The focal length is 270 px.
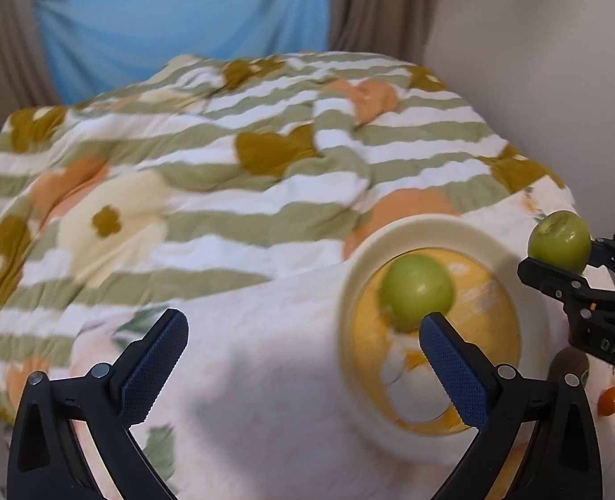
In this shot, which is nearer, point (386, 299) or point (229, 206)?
point (386, 299)

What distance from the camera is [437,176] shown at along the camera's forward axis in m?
0.509

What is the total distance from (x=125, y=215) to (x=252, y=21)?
1.040 m

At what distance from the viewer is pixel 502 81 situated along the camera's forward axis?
0.651 metres

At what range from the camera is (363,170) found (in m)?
0.491

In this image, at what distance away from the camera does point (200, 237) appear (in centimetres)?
44.9

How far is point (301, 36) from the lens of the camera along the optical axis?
3.344ft

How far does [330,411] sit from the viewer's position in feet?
0.567

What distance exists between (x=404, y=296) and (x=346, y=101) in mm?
583

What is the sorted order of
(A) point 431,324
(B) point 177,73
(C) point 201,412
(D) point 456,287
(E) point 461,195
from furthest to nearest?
1. (B) point 177,73
2. (E) point 461,195
3. (D) point 456,287
4. (C) point 201,412
5. (A) point 431,324

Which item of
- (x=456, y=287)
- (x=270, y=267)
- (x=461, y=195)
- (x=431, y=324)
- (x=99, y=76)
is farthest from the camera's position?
(x=99, y=76)

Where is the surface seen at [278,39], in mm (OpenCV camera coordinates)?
(-134, -972, 1001)

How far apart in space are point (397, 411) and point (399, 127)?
0.679 meters

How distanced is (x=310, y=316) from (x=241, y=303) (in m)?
0.059

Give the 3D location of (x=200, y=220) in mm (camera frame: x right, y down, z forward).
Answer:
(-194, -52, 471)

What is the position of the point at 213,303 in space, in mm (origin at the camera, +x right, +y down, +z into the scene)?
(-81, 47, 225)

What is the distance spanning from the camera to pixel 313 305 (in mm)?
217

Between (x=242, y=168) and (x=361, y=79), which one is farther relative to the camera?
(x=361, y=79)

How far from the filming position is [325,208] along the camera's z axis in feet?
1.395

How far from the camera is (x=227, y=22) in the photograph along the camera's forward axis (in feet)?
2.776

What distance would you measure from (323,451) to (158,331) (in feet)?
0.485

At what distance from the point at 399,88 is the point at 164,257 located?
0.803 metres

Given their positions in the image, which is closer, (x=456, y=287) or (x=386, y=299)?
(x=386, y=299)
